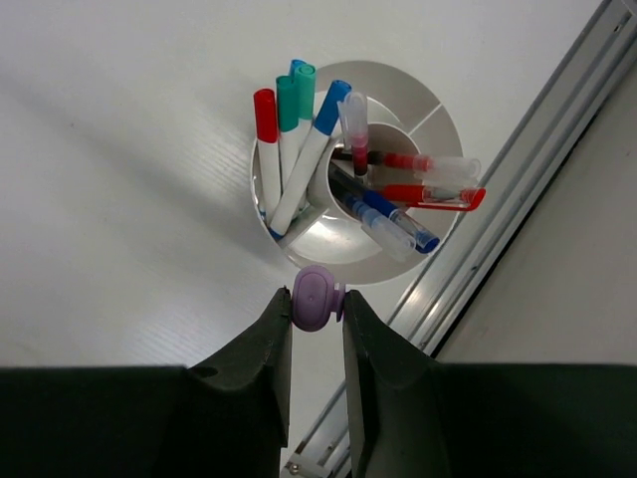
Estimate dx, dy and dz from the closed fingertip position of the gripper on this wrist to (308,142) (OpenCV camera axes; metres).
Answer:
(-0.008, -0.084, 0.092)

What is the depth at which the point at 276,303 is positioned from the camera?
13.1cm

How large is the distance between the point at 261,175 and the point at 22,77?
20.3 cm

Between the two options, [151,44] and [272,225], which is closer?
[272,225]

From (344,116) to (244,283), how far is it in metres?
0.185

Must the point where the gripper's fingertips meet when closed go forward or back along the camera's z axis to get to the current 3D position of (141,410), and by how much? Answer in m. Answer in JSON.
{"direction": "back", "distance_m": 0.115}

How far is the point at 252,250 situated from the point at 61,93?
0.189m

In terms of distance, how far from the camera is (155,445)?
3.6 cm

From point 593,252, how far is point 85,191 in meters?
0.433

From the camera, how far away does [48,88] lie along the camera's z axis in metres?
0.294

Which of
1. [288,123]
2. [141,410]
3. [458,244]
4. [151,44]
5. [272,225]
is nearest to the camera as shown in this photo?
[141,410]

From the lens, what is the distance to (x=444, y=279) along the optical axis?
406 mm

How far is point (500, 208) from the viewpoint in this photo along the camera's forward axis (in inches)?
16.07

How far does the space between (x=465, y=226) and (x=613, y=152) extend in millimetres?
167

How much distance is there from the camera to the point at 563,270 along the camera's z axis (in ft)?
1.186

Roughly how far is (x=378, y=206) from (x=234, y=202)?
15.1 cm

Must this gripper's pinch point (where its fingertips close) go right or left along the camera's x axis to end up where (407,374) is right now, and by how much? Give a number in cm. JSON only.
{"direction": "right", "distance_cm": 1.8}

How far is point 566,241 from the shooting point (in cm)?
37.9

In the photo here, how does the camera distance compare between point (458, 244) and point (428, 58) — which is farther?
point (458, 244)

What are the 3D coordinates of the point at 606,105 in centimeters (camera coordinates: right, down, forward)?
(31.5, -15.5, 43.3)

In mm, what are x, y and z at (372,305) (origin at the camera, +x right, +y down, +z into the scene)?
(45, 59, 375)

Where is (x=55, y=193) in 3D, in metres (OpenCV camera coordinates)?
(-0.212, -0.039, 0.304)

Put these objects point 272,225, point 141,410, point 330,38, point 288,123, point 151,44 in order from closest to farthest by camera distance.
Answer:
point 141,410 → point 288,123 → point 272,225 → point 151,44 → point 330,38

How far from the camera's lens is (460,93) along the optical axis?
36.4cm

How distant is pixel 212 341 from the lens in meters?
0.344

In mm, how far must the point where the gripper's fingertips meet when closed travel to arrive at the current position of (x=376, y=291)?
232

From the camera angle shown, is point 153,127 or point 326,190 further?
point 153,127
